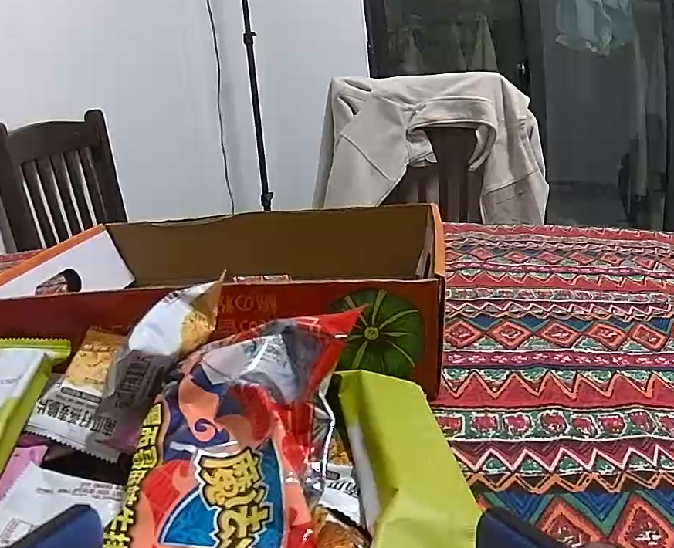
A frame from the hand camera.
distance camera pixel (67,59) Answer: about 115 centimetres
Camera-to-pixel (452,174) range? Answer: about 136 centimetres
More than 9 centimetres between the camera and the green packet at pixel (406,482)? (Y/N) Answer: Y
distance camera the open orange cardboard box at pixel (274,253) Answer: about 53 centimetres
Camera-to-red-and-blue bag at pixel (236,490) range? Answer: about 18 centimetres
Report the depth value at pixel (365,512). Answer: about 20 centimetres
